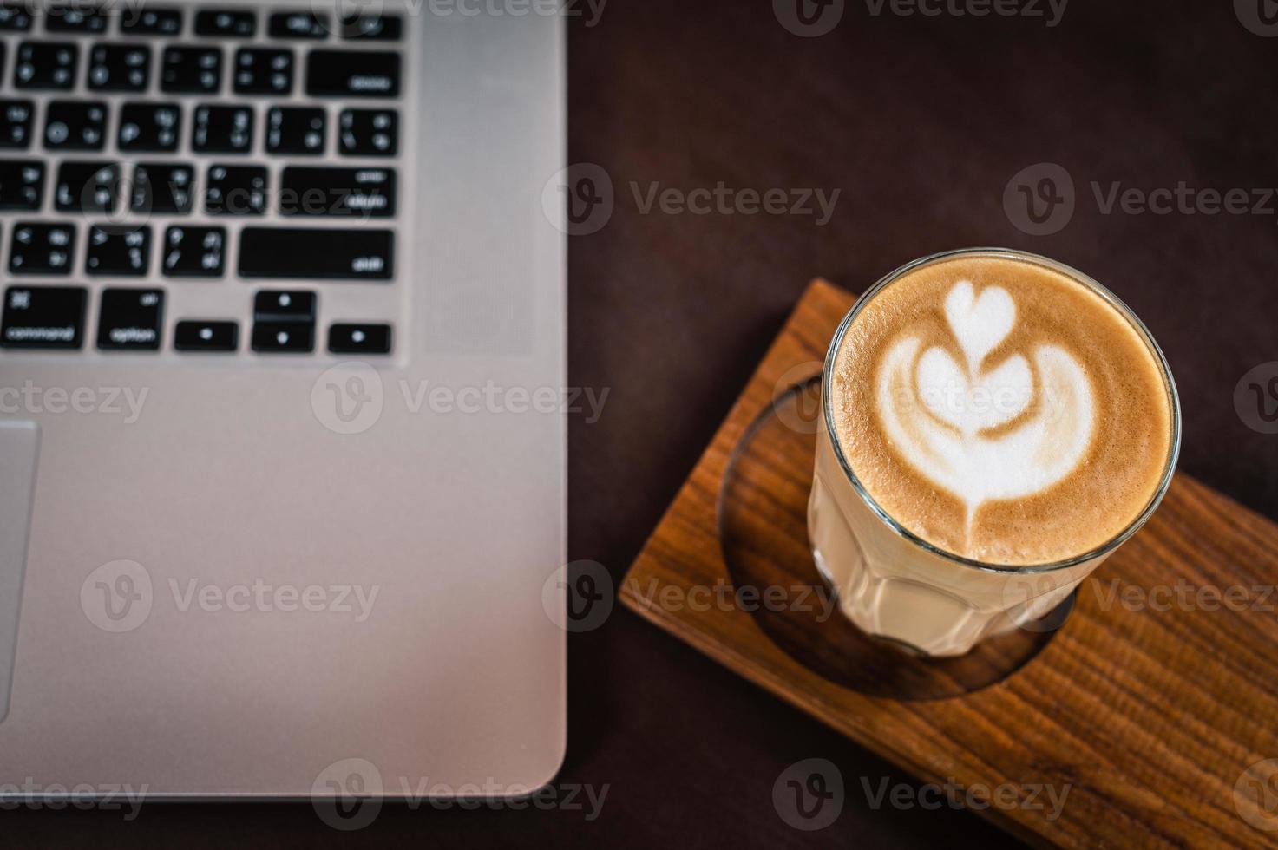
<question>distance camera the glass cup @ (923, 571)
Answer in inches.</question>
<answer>13.2 in</answer>
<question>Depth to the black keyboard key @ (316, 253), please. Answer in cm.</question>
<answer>39.4 cm</answer>
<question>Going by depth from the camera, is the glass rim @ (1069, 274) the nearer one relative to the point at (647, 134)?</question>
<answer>yes</answer>
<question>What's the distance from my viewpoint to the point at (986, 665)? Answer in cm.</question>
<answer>37.9 cm</answer>
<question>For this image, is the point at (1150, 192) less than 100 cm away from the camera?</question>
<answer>yes</answer>
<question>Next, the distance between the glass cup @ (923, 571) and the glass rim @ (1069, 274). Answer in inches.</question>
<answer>3.0 in</answer>
